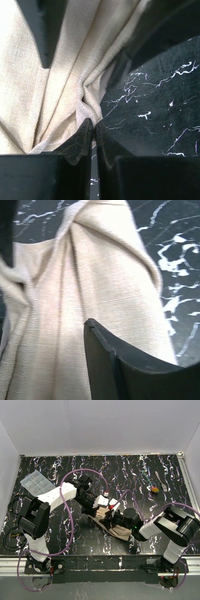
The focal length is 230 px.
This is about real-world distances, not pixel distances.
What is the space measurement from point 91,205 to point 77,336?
4.44 inches

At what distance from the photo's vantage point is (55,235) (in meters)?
0.21

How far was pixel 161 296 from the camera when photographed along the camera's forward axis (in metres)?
0.20

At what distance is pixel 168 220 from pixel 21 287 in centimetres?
16.0

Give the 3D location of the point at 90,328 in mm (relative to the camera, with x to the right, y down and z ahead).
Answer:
(-6, 15, 123)

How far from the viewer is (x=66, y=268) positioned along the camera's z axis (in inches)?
7.28

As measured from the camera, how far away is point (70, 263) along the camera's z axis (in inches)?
7.36

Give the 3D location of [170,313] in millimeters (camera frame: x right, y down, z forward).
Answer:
(53, 10, 195)

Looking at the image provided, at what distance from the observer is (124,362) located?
0.08m

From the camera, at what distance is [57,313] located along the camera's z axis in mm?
173

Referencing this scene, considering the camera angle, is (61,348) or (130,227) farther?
(130,227)

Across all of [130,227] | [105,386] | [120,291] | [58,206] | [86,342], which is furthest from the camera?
[58,206]

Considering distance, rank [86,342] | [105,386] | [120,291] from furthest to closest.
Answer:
[120,291] > [86,342] > [105,386]

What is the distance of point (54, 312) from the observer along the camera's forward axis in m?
0.17

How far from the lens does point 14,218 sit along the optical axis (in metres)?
0.10

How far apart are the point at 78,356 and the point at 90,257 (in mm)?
77

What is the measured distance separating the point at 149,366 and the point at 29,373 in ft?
0.34

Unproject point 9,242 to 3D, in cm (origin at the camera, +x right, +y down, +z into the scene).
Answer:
(-4.6, -2.9, 11.3)

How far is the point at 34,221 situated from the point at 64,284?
8.2 centimetres

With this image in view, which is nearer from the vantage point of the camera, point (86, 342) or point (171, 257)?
point (86, 342)

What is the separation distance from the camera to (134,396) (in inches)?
2.46

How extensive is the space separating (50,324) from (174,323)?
0.09 meters
